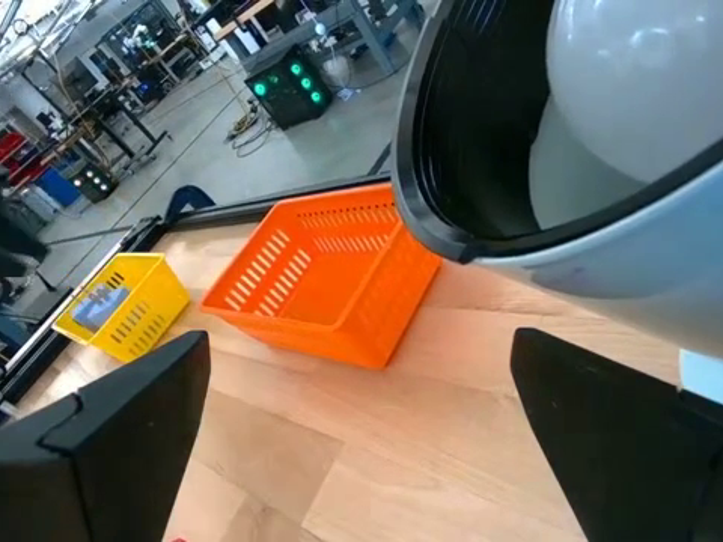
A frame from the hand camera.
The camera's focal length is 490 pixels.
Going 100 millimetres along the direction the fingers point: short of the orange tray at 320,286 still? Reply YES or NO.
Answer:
YES
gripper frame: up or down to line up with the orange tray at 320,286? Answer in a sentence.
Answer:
For pointing at the orange tray at 320,286, the required vertical shift in the tool frame is down.
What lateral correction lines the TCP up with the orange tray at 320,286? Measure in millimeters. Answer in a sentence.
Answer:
The left/right displacement of the orange tray at 320,286 relative to the tool tip is 12 millimetres left.
